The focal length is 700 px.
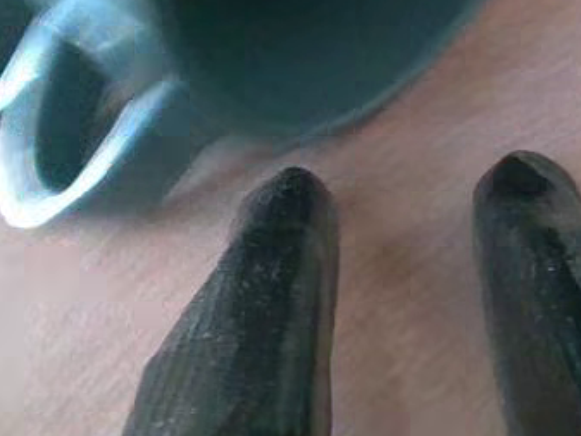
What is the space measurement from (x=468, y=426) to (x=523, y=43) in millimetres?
62

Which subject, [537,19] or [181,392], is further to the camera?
[537,19]

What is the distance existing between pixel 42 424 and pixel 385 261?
0.06 meters

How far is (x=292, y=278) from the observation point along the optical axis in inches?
2.91

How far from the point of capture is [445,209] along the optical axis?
104 millimetres

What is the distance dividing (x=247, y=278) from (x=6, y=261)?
65 millimetres

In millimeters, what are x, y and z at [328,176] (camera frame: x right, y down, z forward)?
(6, -7, 111)

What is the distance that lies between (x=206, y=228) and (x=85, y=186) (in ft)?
0.07

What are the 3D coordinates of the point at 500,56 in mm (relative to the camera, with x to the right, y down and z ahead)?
(35, -27, 112)

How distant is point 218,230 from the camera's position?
0.11 metres

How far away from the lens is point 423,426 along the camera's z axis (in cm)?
9.1

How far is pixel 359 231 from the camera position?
4.17 inches

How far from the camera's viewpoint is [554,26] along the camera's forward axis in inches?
4.40

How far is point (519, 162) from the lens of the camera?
0.10 metres

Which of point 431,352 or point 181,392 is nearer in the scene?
point 181,392

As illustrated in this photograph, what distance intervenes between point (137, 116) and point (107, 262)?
0.117 feet

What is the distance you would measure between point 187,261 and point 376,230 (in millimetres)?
30

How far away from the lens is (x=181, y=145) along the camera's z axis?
0.09 m

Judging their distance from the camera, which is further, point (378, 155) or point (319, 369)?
point (378, 155)

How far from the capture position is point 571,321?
6.2 centimetres

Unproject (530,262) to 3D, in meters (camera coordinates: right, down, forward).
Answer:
(0.027, 0.005, 0.075)
